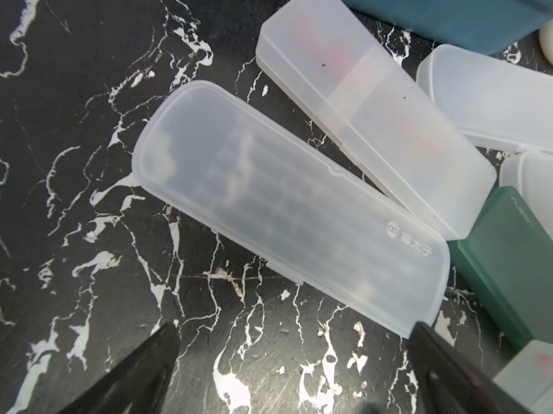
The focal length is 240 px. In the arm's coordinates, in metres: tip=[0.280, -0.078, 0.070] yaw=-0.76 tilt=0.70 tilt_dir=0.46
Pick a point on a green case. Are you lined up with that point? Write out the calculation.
Green case: at (513, 267)
Where the gripper would land if lowered vertically: (270, 301)
Offset right in the picture ≈ 0.183 m
Offset up in the picture ≈ 0.018 m
Picture right, in the arm's axes = (cos(yaw), sin(yaw)) = (cos(-0.76), sin(-0.76)) = (0.725, -0.689)
Picture up, in the arm's axes = (-sin(yaw), cos(yaw)) = (0.689, 0.725)
Move = offset right × picture right + offset up × picture up = 0.183 × (0.725, -0.689) + 0.018 × (0.689, 0.725) = (0.145, -0.113) m
New position = tip + move = (0.280, -0.078) + (0.145, -0.113) = (0.425, -0.191) m
Distance to move = √(0.145² + (-0.113)²) = 0.184 m
Lined up (within 0.02 m)? 0.184 ≥ 0.02, so no
